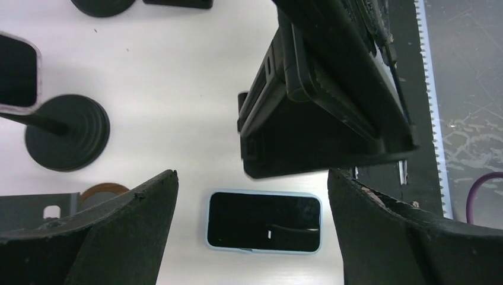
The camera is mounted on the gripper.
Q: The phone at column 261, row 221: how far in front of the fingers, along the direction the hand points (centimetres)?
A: 5.3
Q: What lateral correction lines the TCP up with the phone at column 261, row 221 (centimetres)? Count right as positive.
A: 1.0
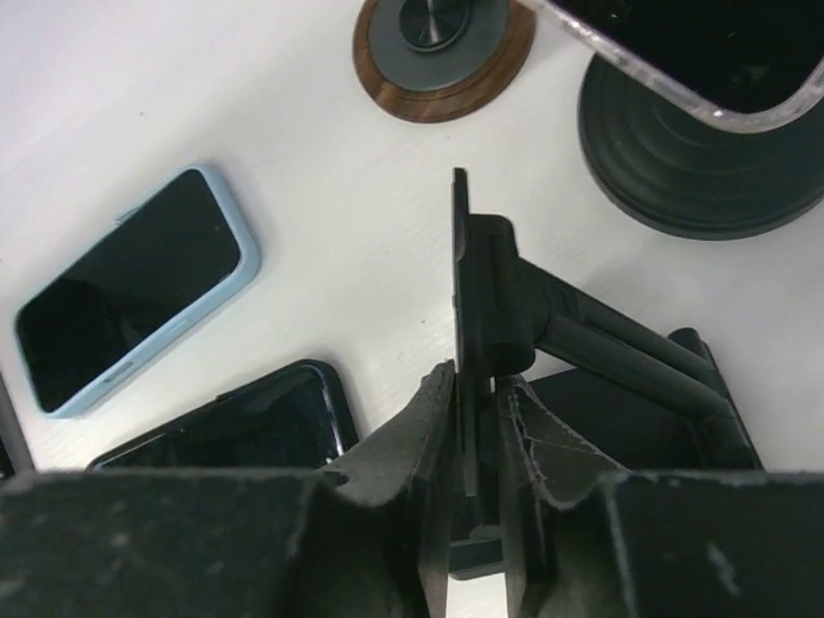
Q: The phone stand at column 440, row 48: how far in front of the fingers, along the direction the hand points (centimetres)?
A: 18.0
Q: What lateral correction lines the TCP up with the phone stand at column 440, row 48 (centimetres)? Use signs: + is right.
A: -1.8
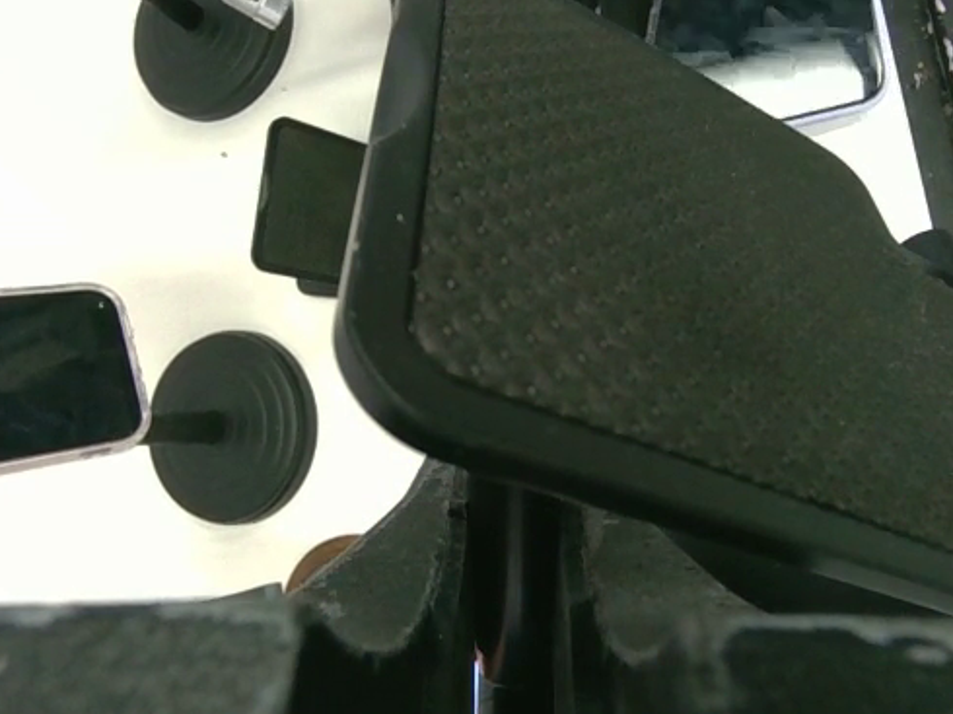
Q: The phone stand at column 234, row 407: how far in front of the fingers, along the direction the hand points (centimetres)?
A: 19.6
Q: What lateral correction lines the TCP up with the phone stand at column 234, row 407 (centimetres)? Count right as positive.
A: -16.5
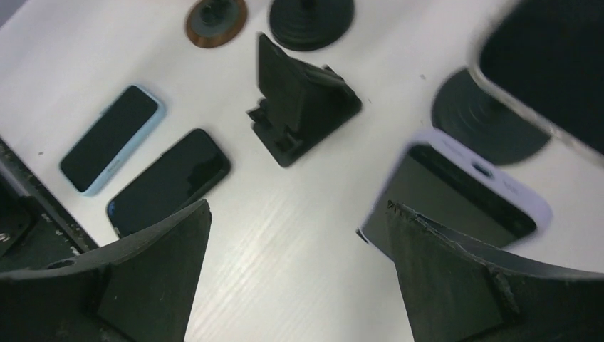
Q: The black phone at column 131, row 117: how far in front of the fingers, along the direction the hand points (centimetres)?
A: 21.9
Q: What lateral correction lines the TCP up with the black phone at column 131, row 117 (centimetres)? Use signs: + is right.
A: -21.5
